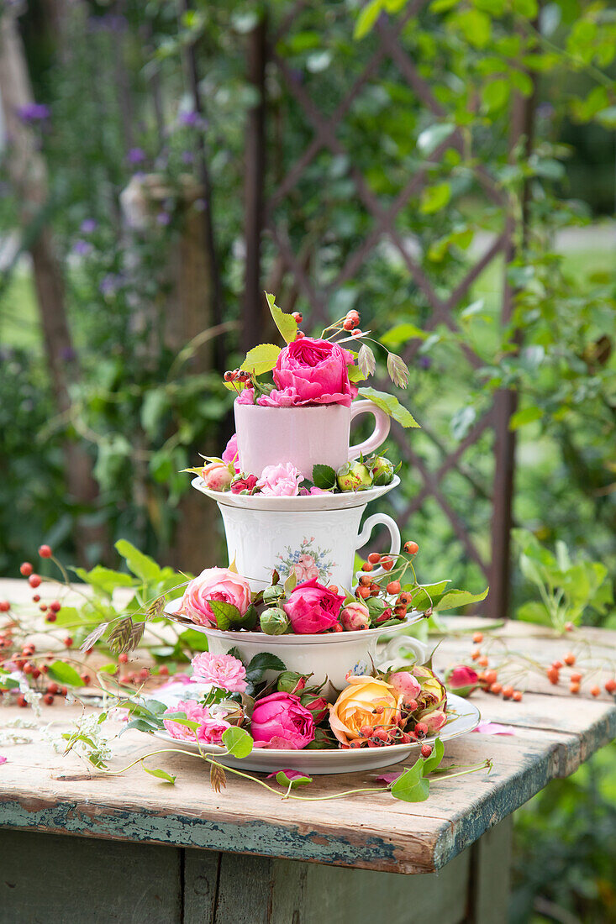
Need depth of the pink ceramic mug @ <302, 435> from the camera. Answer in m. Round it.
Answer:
0.99 meters
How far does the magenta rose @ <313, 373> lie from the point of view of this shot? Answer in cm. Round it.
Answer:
98 centimeters
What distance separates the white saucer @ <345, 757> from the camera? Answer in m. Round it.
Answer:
0.97 meters
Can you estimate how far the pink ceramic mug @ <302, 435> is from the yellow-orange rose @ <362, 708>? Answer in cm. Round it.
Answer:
18 centimeters
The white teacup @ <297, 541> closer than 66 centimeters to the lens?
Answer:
No
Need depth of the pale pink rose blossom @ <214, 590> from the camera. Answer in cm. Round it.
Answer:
98 centimeters
